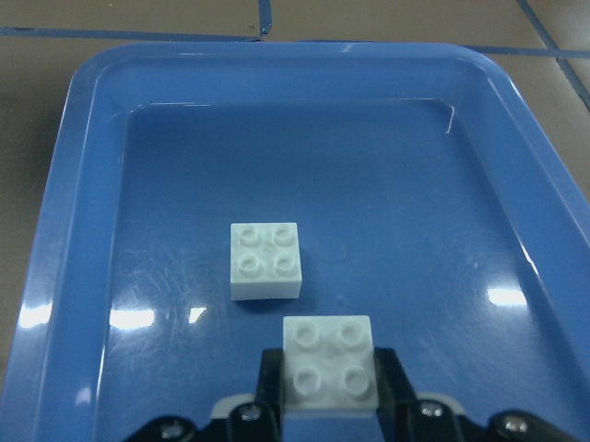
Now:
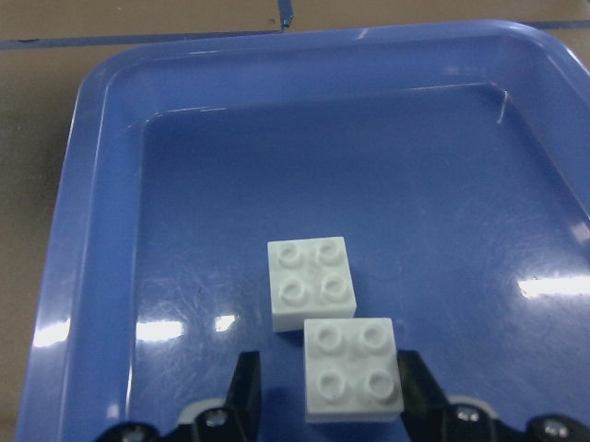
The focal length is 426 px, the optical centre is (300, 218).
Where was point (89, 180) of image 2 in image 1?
[78, 161]
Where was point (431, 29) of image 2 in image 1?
[391, 49]
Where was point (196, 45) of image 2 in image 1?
[181, 47]
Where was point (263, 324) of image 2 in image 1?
[223, 293]
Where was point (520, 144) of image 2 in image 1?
[460, 154]
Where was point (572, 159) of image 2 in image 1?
[500, 170]
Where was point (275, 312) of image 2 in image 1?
[233, 282]
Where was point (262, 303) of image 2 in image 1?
[223, 276]
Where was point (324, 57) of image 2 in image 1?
[294, 66]
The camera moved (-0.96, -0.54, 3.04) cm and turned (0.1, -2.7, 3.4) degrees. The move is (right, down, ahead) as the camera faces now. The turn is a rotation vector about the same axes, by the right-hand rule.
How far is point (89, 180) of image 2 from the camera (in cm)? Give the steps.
Match in image 1: (78, 161)
Lens distortion: small
Without the rotation = (78, 161) rotated by (-0.1, 2.7, -3.4) degrees = (100, 175)
Parallax in x = 100 - 89 = 11 px
Pixels from centre = 100 - 300 = -200 px
Depth = (focal length * move right - pixels from centre * move ahead) / parallax = (426 * (-0.96) - (-200) * 3.04) / 11 = (-408.96 - (-608)) / 11 = 199.04 / 11 = 18.1 cm
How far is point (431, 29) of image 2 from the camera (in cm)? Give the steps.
Match in image 1: (391, 49)
Lens distortion: small
Without the rotation = (391, 49) rotated by (-0.1, 2.7, -3.4) degrees = (402, 42)
Parallax in x = 402 - 431 = -29 px
Pixels from centre = 402 - 300 = 102 px
Depth = (focal length * move right - pixels from centre * move ahead) / parallax = (426 * (-0.96) - 102 * 3.04) / (-29) = (-408.96 - 310.08) / (-29) = -719.04 / (-29) = 24.8 cm
